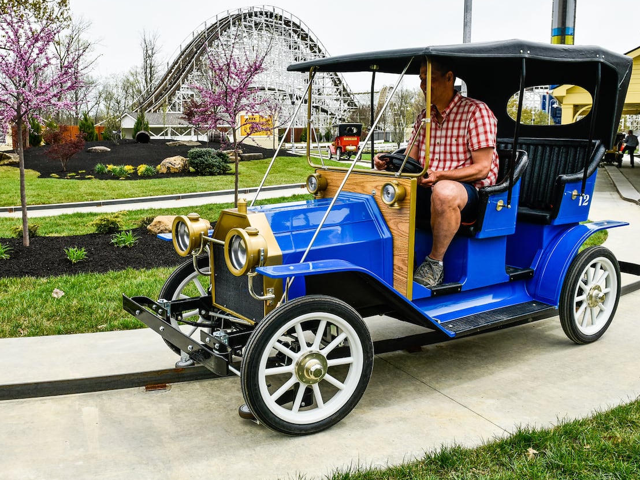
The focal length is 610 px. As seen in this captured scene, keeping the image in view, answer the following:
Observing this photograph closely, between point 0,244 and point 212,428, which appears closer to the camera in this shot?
point 212,428

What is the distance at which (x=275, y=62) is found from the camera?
5080 cm

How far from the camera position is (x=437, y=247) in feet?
15.6

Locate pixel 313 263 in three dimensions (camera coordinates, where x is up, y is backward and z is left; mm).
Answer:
(-146, -3778, 40)

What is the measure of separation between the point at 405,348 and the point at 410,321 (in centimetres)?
102

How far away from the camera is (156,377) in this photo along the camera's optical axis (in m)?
4.59

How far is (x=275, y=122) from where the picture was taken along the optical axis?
32.5 m

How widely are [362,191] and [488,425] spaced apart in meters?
1.90

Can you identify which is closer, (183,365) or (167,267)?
(183,365)

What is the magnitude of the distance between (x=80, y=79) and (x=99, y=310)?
537 cm

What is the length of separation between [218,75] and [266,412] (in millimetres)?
13707

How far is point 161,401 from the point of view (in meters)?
4.32

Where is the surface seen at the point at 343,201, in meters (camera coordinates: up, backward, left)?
(0.29, -4.59, -0.18)

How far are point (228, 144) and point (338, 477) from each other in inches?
839

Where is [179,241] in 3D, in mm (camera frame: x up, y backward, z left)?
(-13, -4582, 1079)

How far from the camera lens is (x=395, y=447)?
3.73 meters

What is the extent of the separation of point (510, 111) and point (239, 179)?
14753 mm

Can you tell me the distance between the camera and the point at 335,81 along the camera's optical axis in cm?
873

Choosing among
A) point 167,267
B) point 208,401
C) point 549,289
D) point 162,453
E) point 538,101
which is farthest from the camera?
point 538,101

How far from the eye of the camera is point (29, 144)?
106ft

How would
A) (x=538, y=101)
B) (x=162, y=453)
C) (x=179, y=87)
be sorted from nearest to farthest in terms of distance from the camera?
(x=162, y=453) < (x=179, y=87) < (x=538, y=101)

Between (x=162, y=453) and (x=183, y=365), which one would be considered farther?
(x=183, y=365)

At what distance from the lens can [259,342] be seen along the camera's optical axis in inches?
139
